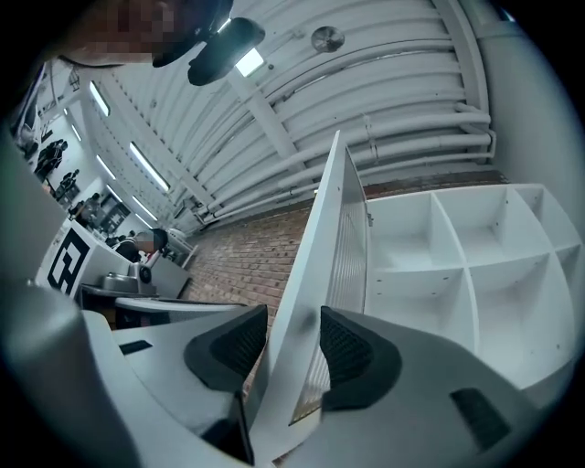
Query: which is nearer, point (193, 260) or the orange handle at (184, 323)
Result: no orange handle in this image
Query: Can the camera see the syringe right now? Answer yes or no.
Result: no
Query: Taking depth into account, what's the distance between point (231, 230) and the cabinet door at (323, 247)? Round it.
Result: about 2.1 meters
